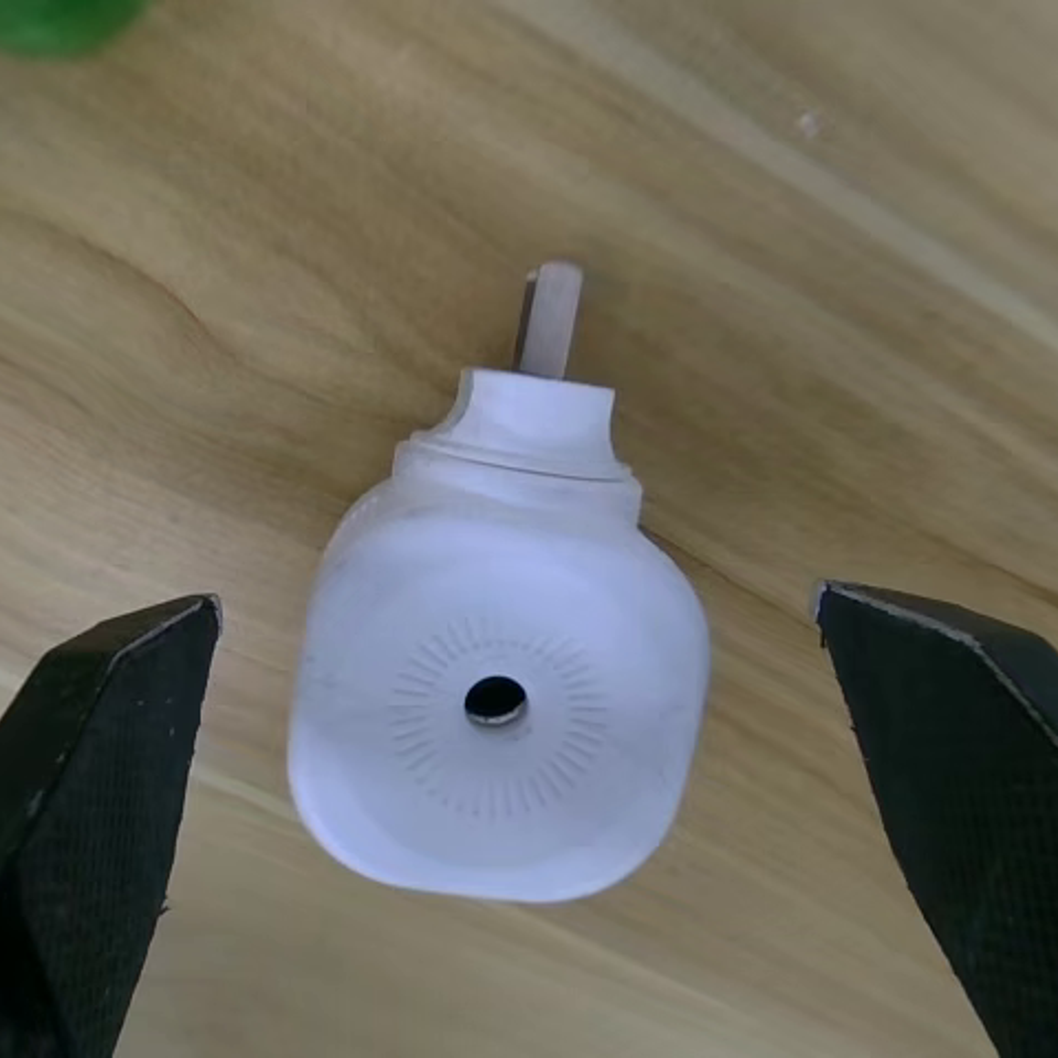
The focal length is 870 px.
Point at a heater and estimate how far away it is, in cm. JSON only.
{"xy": [497, 699], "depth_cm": 11.2}
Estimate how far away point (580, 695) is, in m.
0.111
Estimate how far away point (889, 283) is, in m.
0.141
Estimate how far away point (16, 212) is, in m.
0.129
